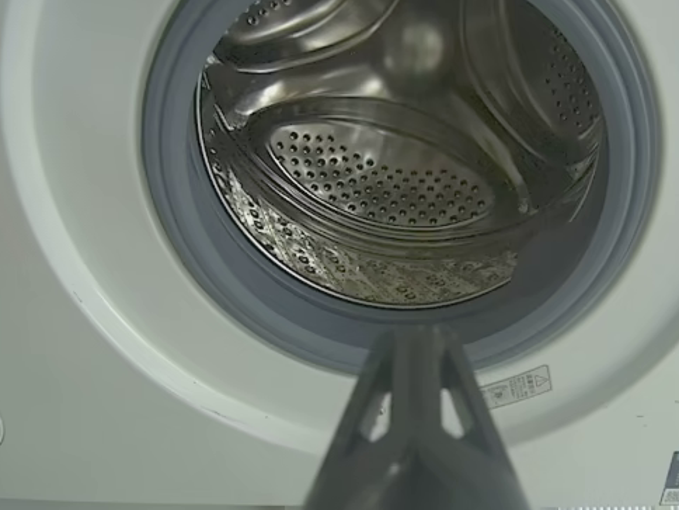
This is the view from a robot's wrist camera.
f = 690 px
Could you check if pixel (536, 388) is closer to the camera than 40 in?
yes
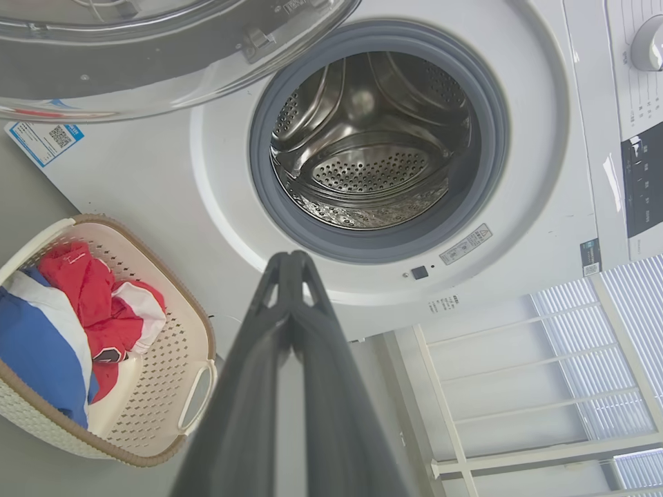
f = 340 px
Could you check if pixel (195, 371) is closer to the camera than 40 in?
yes
